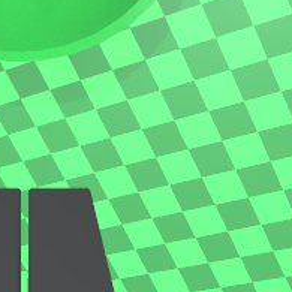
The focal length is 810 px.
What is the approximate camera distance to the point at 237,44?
0.765 ft

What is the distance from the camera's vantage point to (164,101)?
24.8 centimetres

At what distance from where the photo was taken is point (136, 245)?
28.2cm

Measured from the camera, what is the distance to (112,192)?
0.271 meters

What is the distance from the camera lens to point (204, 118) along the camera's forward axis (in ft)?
0.817

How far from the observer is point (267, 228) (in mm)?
268

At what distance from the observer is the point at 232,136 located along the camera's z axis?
0.823 ft
